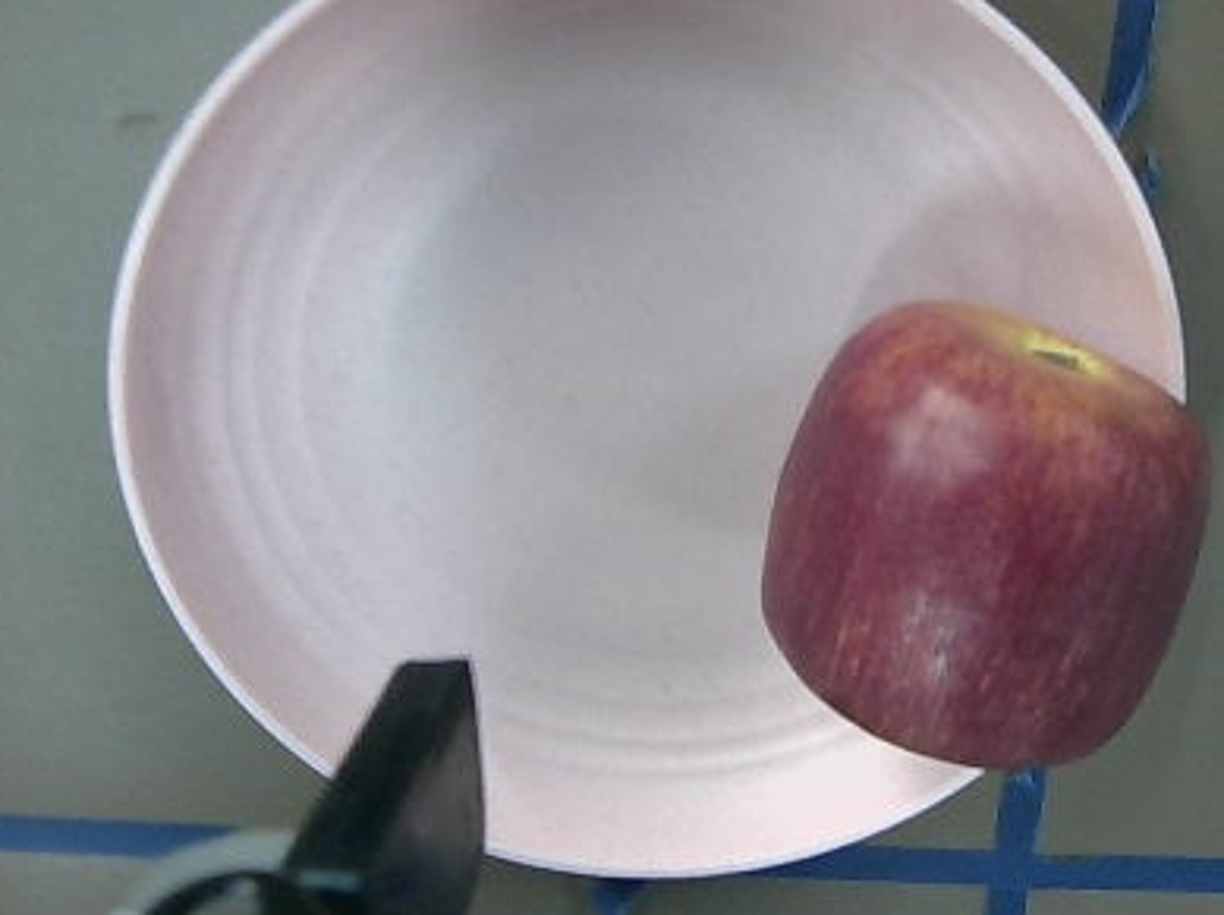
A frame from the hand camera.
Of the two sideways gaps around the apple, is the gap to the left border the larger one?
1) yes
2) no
1)
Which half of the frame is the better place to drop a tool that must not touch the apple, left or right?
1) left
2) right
1)
